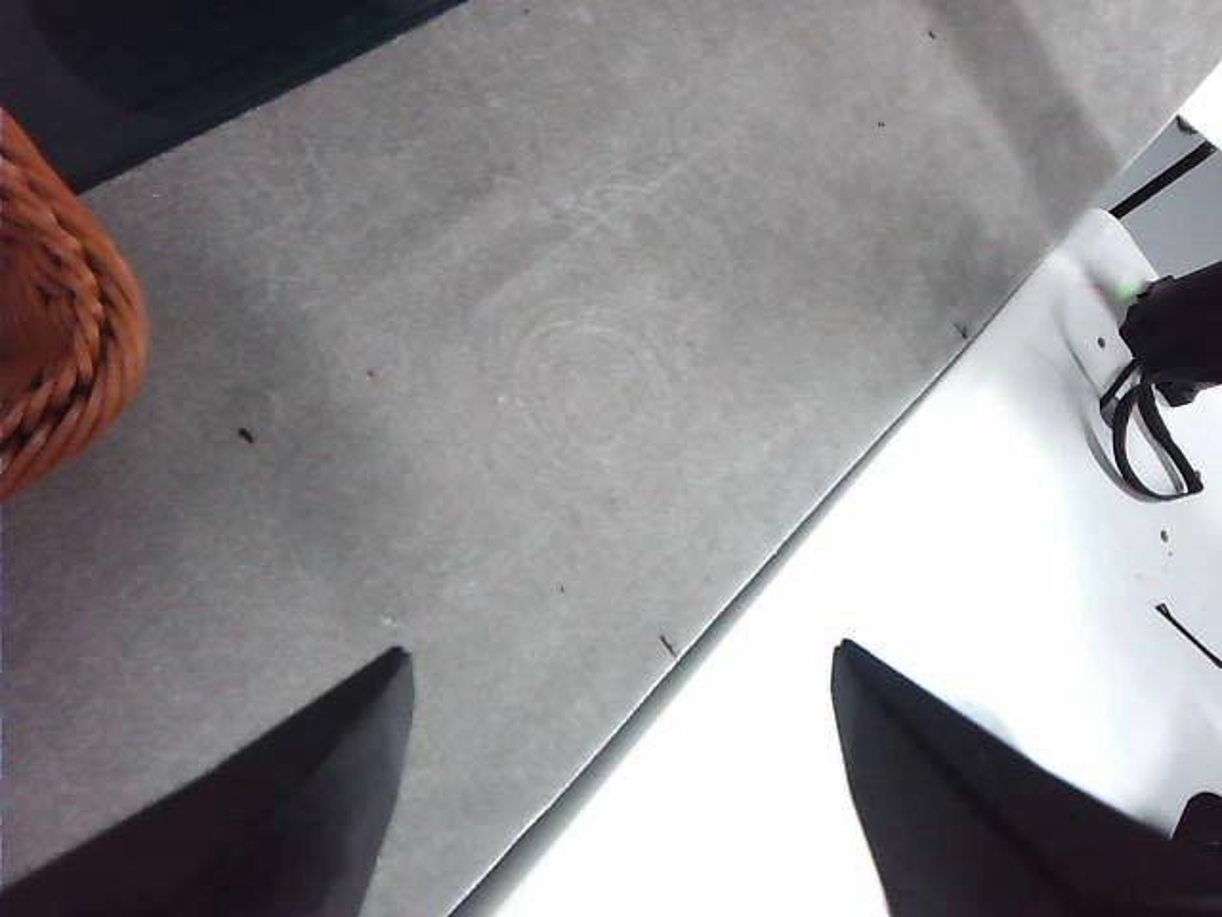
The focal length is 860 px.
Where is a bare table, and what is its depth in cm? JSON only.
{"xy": [573, 344], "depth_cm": 32.3}
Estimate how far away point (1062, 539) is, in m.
0.42
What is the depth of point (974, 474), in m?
0.41
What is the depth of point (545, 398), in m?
0.31
